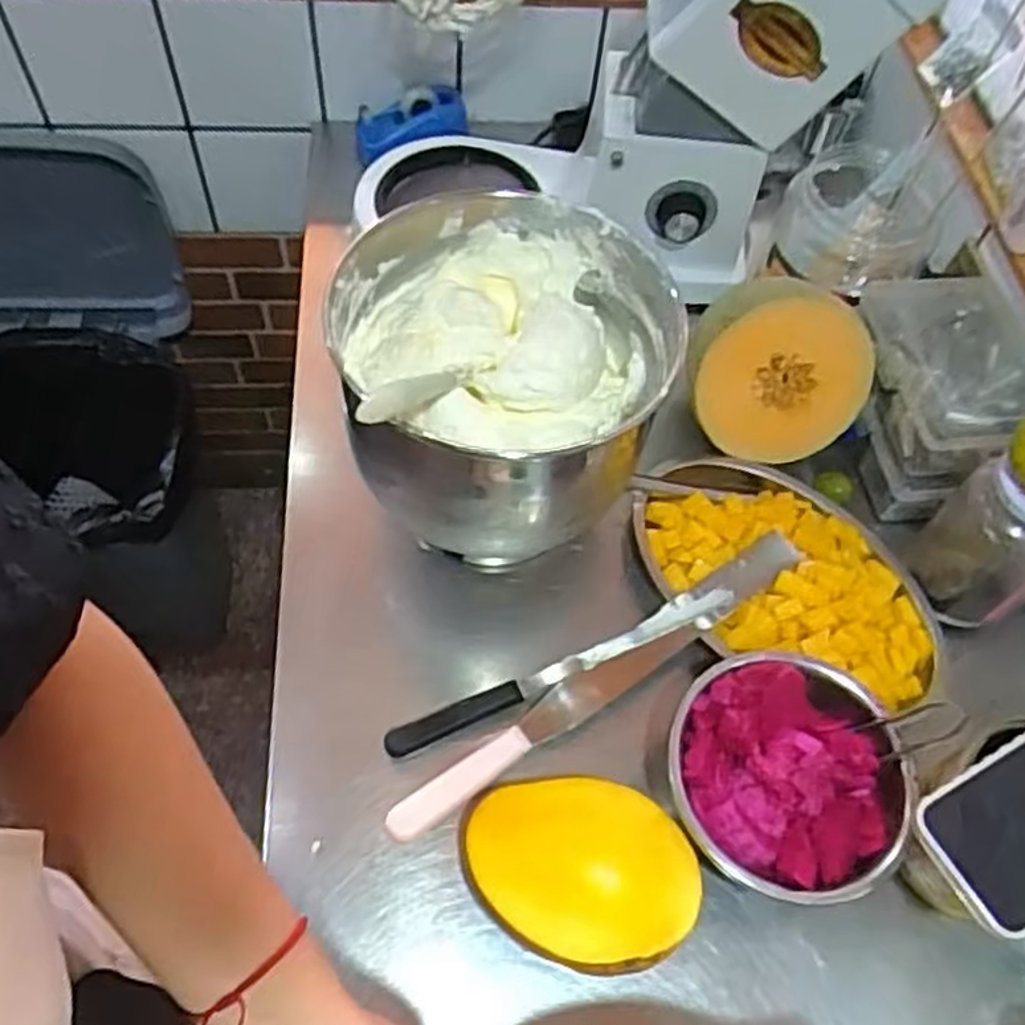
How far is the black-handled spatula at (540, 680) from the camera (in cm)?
64.7
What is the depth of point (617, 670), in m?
0.626
